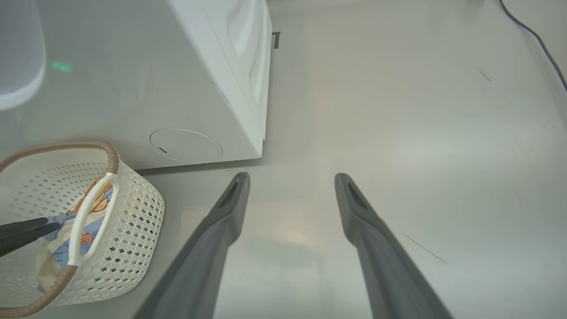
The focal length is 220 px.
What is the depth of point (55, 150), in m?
0.349
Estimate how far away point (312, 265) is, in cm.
32.4
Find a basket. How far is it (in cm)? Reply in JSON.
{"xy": [50, 172], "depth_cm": 39.3}
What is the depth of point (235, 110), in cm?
29.9
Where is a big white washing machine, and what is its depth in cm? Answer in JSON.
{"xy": [136, 74], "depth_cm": 24.0}
